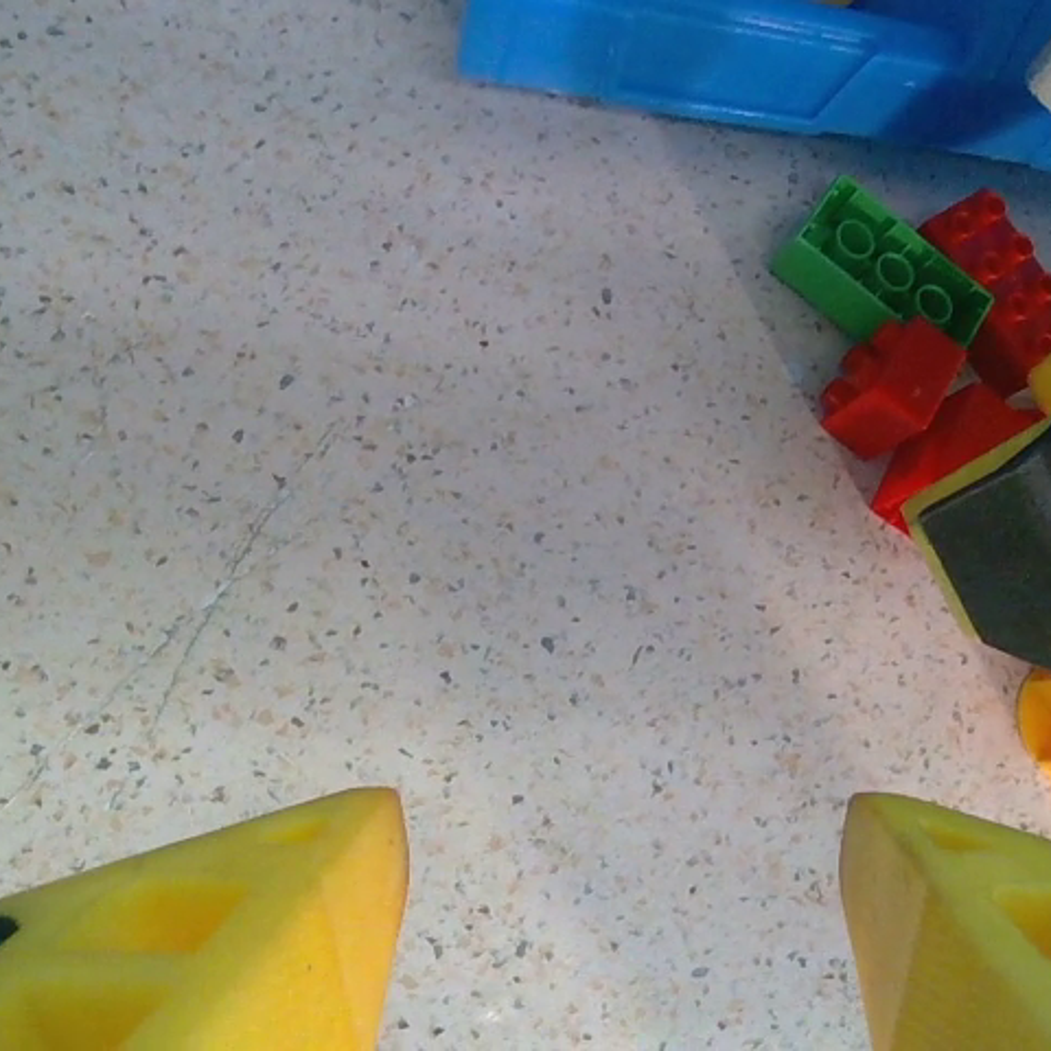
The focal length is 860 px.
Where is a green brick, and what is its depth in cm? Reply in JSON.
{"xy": [857, 261], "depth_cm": 25.9}
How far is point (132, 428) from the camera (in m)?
0.208
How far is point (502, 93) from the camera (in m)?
0.261
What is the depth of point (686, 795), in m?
0.227
